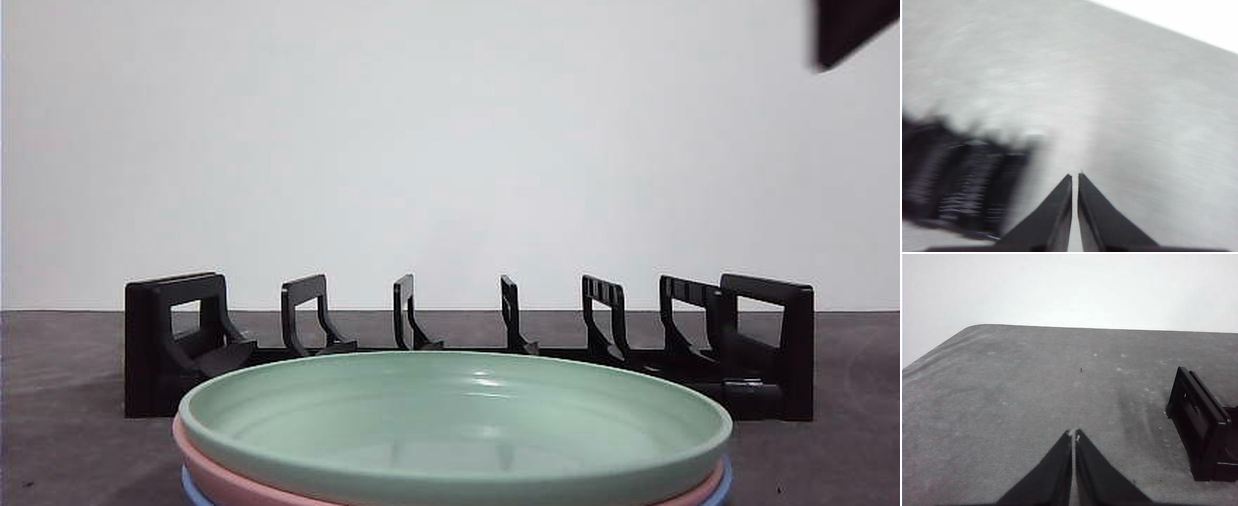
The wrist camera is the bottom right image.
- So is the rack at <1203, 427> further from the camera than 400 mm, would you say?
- No.
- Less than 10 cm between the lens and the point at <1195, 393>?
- No.
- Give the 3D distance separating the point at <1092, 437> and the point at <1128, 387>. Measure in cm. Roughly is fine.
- 15 cm.
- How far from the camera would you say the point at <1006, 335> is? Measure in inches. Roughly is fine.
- 26 in.
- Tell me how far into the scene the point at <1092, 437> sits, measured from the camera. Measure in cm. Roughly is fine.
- 31 cm.
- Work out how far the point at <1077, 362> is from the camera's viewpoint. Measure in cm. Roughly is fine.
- 51 cm.
